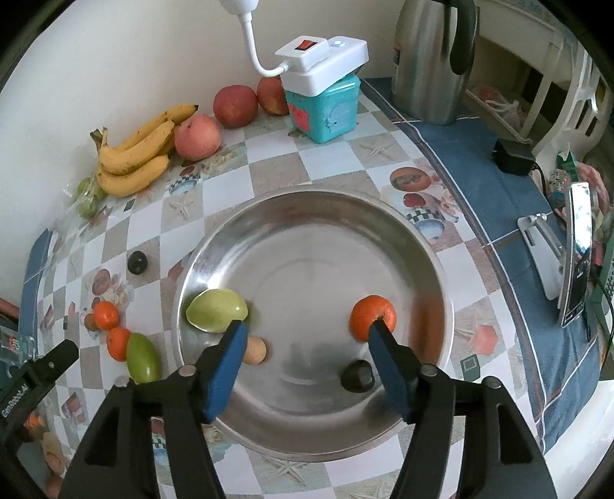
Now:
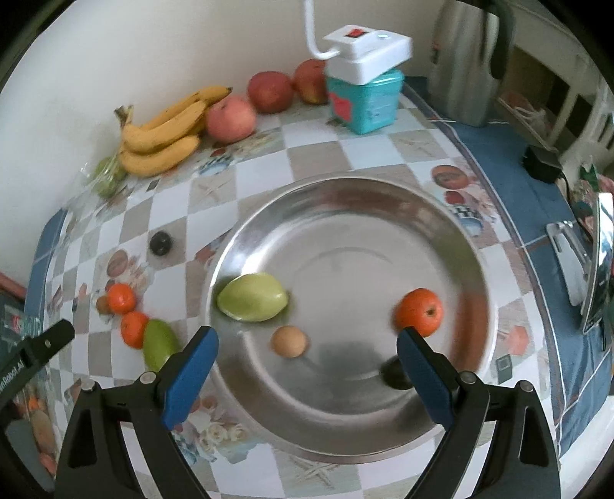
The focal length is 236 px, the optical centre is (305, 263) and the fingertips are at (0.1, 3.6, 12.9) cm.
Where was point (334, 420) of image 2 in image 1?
[298, 421]
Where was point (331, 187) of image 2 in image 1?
[287, 201]
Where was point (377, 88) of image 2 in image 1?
[333, 97]
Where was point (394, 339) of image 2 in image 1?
[351, 344]
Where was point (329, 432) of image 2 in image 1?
[295, 432]
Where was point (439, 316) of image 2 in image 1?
[391, 321]
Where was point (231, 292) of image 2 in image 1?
[197, 307]
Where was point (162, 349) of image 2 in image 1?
[143, 360]
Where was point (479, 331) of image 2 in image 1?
[435, 334]
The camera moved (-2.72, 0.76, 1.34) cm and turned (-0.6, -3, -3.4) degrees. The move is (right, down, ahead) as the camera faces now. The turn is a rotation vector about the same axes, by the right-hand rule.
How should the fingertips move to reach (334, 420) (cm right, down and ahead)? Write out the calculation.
In image 1: (298, 421)
Lens distortion: too large to triangulate
Estimated depth ≈ 15.2 cm
Right of the camera ≈ 2.2 cm
Down from the camera ≈ 12.0 cm
From the fingertips = (right, down, depth) − fingertips = (2.2, 12.0, 15.2) − (0.1, 3.6, 12.9) = (2.1, 8.4, 2.3) cm
Would closing now pinch that exact spot? no
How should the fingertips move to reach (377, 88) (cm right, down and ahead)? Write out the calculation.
In image 1: (333, 97)
Lens distortion: too large to triangulate
Estimated depth ≈ 20.1 cm
Right of the camera ≈ 8.0 cm
Down from the camera ≈ -19.6 cm
From the fingertips = (right, down, depth) − fingertips = (8.0, -19.6, 20.1) − (0.1, 3.6, 12.9) = (7.9, -23.2, 7.2) cm
Would closing now pinch that exact spot? no
